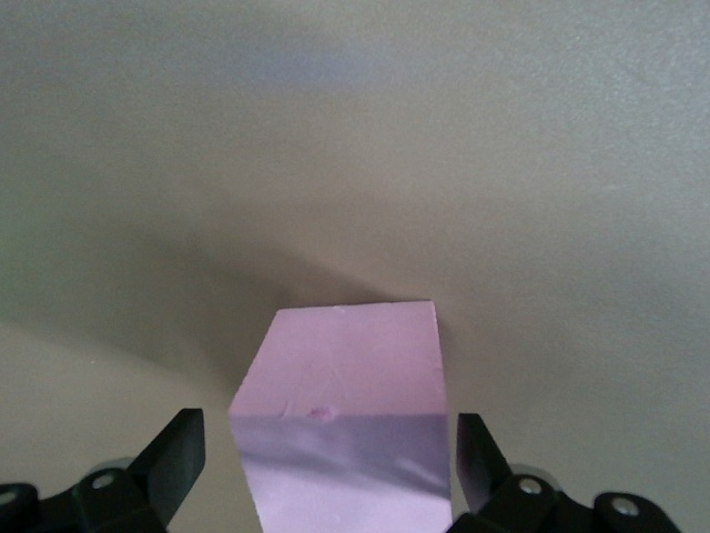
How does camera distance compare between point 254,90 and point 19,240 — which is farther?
point 19,240

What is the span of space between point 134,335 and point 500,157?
6.43 inches

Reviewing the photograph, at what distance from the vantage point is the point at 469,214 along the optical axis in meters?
0.147

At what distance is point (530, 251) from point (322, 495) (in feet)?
0.344

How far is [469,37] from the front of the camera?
0.406 ft

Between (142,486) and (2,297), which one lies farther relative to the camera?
(2,297)

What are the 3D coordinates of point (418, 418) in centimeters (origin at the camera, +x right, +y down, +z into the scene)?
(1.6, 3.8, 11.2)

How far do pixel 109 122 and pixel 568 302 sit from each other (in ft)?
0.570

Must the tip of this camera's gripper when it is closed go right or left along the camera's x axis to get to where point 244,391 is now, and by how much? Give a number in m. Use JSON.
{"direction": "left", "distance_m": 0.023}

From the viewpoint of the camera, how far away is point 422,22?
0.123 metres

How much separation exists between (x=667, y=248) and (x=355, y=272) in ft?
0.352

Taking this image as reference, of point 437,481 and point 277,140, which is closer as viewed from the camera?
point 437,481

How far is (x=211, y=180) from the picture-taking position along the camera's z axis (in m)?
0.151

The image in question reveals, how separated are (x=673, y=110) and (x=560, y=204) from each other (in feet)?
0.131

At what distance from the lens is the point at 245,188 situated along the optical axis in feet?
0.494

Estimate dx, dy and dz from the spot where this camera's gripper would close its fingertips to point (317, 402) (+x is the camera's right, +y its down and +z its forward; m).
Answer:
(-0.001, -0.026, -0.045)

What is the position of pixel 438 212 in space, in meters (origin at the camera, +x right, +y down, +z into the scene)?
(0.027, -0.020, 0.147)

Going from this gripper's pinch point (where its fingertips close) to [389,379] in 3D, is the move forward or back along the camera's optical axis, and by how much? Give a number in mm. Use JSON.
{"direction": "back", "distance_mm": 40}

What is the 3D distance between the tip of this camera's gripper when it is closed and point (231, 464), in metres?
0.081

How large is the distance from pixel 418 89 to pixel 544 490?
0.115 meters

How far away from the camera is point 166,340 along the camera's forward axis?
184 mm

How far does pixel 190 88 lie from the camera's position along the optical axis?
0.452 ft

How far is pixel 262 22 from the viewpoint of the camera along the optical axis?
0.127 meters

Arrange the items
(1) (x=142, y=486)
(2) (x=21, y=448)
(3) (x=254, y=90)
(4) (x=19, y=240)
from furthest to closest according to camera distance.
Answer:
(2) (x=21, y=448) → (4) (x=19, y=240) → (3) (x=254, y=90) → (1) (x=142, y=486)

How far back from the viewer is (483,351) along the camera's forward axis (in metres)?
0.170

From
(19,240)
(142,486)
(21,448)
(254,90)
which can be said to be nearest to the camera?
(142,486)

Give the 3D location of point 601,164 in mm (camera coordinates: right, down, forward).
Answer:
(77, -34, 135)
